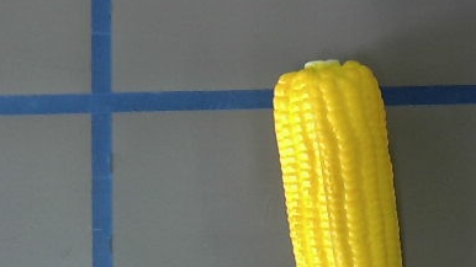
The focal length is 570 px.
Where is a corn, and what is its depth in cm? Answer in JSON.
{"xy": [331, 123], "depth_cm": 24.4}
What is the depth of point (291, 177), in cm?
25.3
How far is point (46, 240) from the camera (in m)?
0.284
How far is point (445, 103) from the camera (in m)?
0.293
